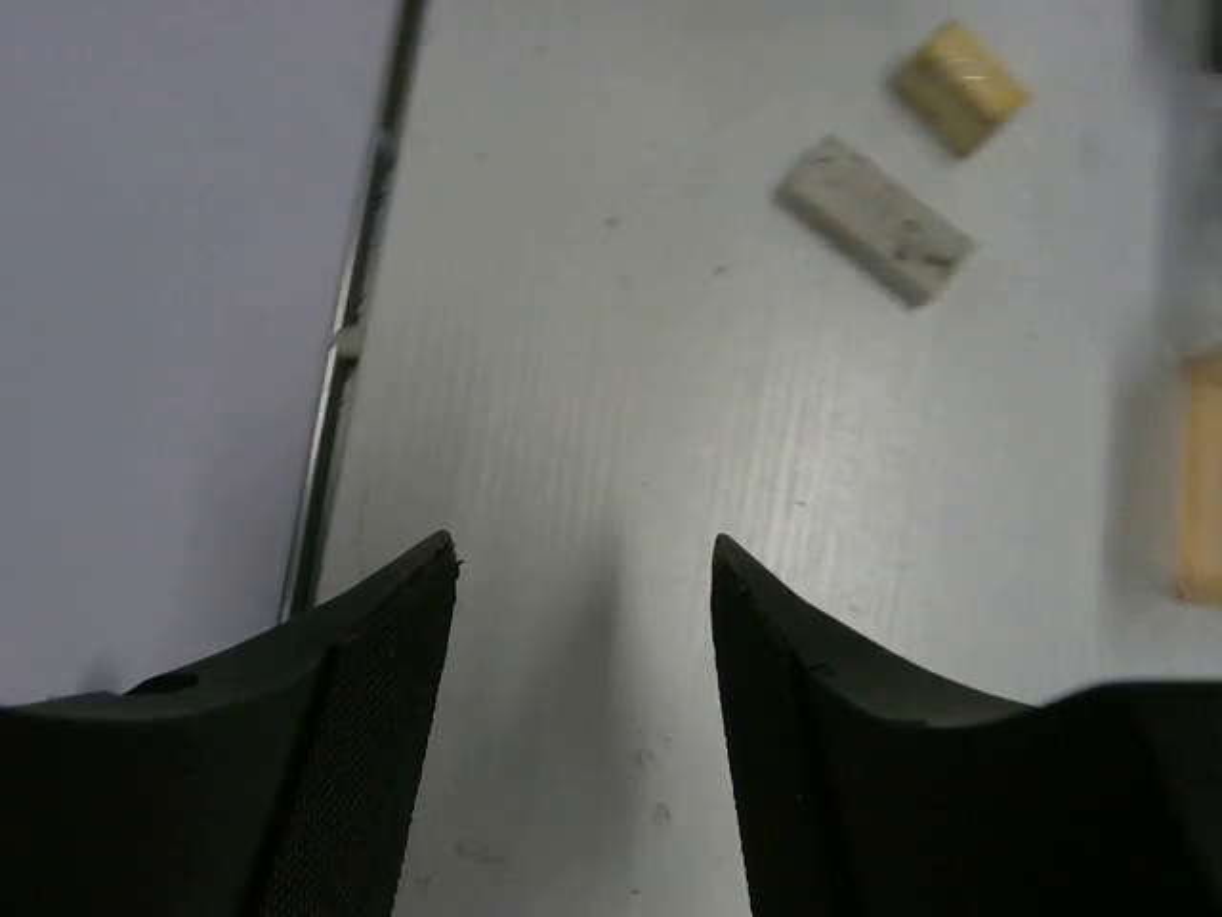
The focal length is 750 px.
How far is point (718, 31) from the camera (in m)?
0.23
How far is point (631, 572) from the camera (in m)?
0.21
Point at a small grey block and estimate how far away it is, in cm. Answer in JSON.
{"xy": [837, 191], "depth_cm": 21.3}
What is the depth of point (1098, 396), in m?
0.22
